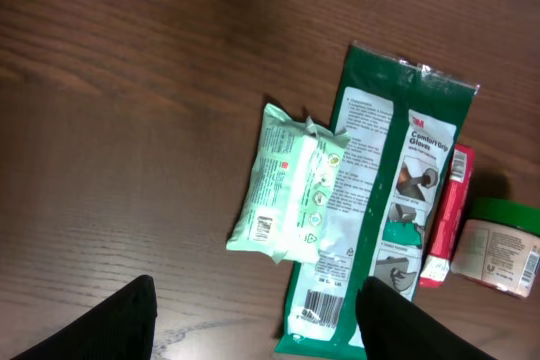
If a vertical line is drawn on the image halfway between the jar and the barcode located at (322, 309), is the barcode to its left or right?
Left.

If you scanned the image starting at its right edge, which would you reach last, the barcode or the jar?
The barcode.

